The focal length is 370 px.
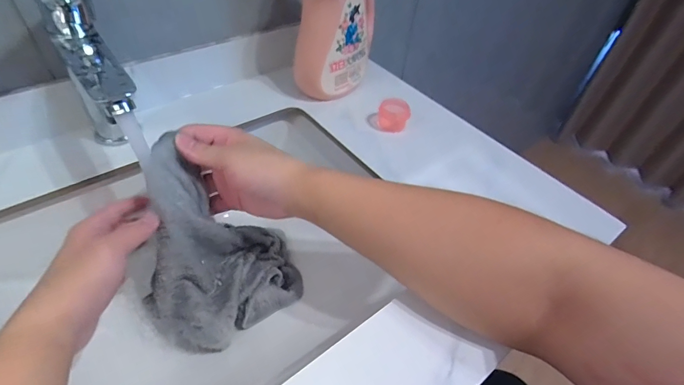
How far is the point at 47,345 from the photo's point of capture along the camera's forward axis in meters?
0.25

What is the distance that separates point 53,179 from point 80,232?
13.1 centimetres

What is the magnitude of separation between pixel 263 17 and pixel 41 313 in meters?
0.44

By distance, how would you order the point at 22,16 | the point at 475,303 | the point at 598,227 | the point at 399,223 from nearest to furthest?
the point at 475,303
the point at 399,223
the point at 22,16
the point at 598,227

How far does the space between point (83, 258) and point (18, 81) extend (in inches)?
9.77

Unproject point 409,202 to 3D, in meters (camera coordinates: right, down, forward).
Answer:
(0.057, 0.008, 0.311)

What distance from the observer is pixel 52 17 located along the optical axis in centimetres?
34.3

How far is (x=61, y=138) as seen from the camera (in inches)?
17.41

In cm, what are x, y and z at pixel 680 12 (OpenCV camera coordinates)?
(108.0, -57.4, 117.8)

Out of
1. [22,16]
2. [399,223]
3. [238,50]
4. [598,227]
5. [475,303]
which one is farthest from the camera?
[238,50]

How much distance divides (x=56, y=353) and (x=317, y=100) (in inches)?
15.66

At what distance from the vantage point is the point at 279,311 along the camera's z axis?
1.408ft

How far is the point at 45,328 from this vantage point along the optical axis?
252 millimetres

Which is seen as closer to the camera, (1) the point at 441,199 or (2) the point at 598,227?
(1) the point at 441,199

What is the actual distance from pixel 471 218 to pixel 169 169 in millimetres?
271

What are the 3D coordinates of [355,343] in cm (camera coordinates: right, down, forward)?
(1.1, 12.6, 30.7)

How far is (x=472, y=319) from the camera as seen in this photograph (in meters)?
0.29

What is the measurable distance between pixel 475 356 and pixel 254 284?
0.25 metres

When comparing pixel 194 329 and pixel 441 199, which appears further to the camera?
pixel 194 329

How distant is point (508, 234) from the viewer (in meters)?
0.28

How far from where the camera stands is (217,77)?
518 mm

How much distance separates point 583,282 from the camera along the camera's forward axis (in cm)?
24.7

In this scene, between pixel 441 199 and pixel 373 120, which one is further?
pixel 373 120
